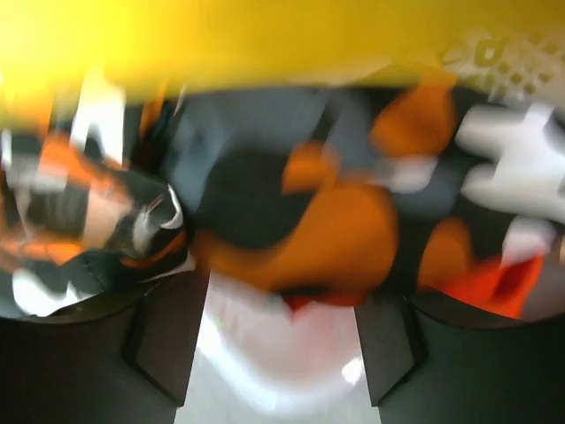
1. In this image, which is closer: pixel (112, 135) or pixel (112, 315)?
pixel (112, 315)
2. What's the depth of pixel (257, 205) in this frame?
8.6 centimetres
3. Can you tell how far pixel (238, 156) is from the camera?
8.7 centimetres
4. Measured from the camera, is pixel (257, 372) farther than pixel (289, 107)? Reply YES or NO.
YES
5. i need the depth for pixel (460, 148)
8.4 centimetres
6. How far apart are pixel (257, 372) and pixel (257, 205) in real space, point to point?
12.6 centimetres
